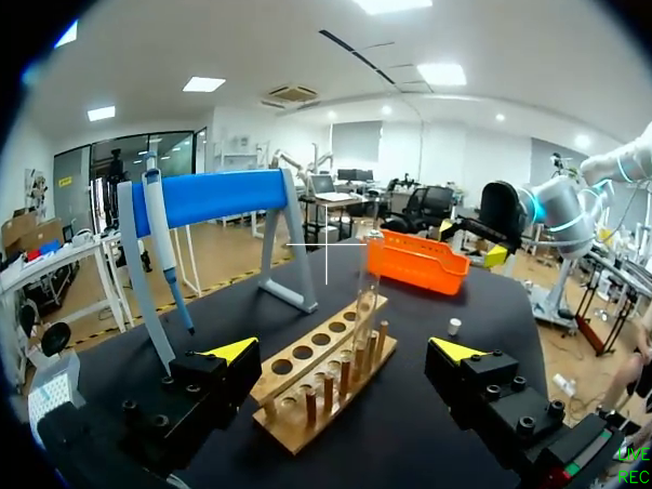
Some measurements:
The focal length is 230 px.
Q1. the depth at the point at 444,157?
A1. 14.2 ft

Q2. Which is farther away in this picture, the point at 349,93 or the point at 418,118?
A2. The point at 418,118

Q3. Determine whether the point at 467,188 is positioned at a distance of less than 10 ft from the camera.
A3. No

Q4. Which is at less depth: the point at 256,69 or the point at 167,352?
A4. The point at 167,352

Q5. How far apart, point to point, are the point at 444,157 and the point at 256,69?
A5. 13.5 ft

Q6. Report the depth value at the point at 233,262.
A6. 8.6 ft

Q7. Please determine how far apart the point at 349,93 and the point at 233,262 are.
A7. 11.6 ft

